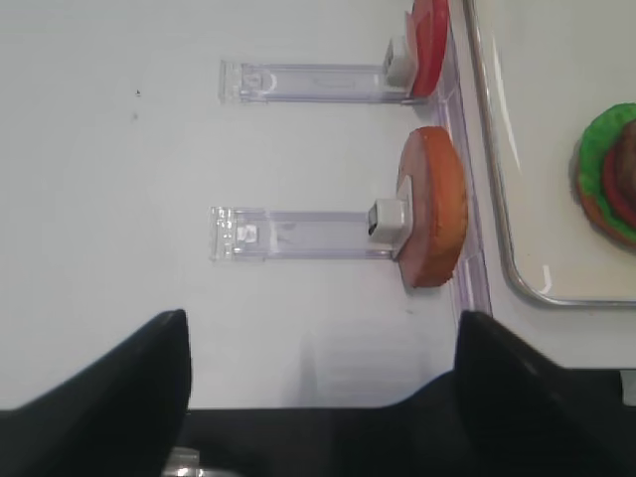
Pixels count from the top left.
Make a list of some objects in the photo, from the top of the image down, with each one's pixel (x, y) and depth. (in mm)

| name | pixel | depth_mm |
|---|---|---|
| red toy tomato slice | [430, 17] | 324 |
| white tray | [549, 68] | 401 |
| clear plastic rail | [239, 81] | 381 |
| red toy tomato slice | [619, 205] | 325 |
| clear plastic rail | [236, 234] | 335 |

